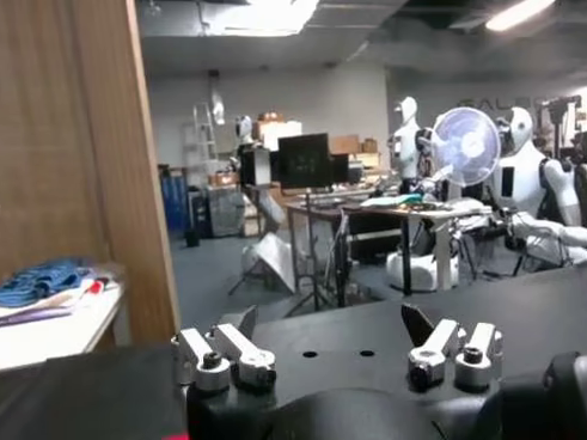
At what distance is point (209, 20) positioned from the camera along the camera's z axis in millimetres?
5752

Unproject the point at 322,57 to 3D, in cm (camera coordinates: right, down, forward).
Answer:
(48.3, -266.8, 644.8)

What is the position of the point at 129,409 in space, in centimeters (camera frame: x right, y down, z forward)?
(-19.1, 22.1, 46.5)

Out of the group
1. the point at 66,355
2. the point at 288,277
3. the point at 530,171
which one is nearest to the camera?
the point at 66,355

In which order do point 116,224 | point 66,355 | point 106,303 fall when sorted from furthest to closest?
point 116,224, point 106,303, point 66,355

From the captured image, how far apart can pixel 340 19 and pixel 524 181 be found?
4.70 m

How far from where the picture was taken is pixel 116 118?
1.12m

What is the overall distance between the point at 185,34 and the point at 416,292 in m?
5.00

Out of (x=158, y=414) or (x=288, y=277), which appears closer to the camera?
(x=158, y=414)

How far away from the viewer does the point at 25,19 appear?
1.23 metres

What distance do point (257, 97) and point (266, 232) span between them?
3229 mm

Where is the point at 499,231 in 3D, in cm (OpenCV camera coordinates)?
(91.7, 5.0, 169.0)

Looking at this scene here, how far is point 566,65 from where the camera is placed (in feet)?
18.09

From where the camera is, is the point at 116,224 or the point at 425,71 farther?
the point at 425,71

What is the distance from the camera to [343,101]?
6.46m

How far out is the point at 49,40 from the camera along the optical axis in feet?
4.15

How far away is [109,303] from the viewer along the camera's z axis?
0.92 m

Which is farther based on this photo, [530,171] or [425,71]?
[425,71]

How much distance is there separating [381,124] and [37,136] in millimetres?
5818

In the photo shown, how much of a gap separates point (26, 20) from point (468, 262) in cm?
333.5

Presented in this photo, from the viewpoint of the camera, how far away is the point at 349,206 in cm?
244.5

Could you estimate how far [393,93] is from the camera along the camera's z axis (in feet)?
20.55

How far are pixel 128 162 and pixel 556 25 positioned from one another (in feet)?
22.06
